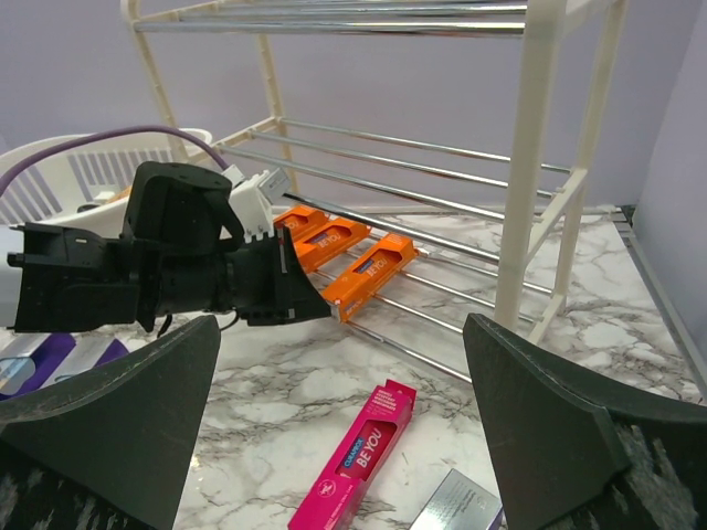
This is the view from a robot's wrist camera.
Of the two objects the orange carton at (369, 273) and the pink carton at (329, 505), the closer one to the fingertips is the pink carton.
Taking the silver toothpaste carton at (460, 505) as reference, the pink carton at (329, 505) appears on the left side in the photo.
In distance from the camera, the orange carton at (369, 273) compared with the silver toothpaste carton at (460, 505) is farther.
Along the image's vertical axis, the orange carton at (369, 273) is displaced from the silver toothpaste carton at (460, 505) in this direction: up.
